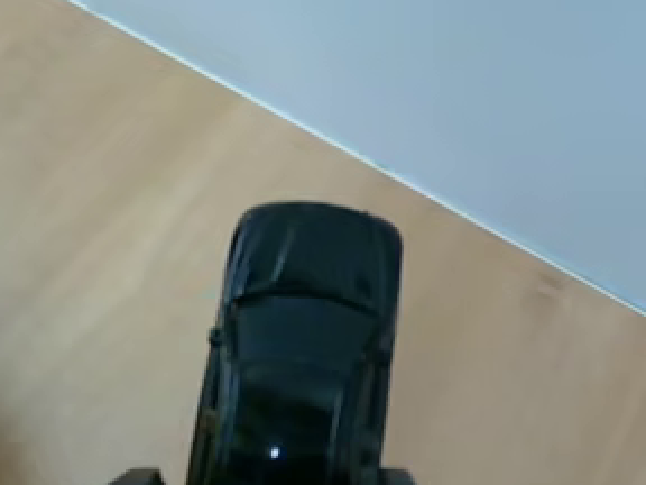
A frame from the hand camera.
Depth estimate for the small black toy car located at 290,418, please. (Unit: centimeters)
roughly 11.8 centimeters
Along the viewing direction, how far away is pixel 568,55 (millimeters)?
roughly 214 millimeters
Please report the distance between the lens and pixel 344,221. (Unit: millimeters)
roughly 136 millimeters
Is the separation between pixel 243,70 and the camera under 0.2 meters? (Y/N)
N
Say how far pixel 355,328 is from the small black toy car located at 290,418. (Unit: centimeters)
roughly 1.6 centimeters
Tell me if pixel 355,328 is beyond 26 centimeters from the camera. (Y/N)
N
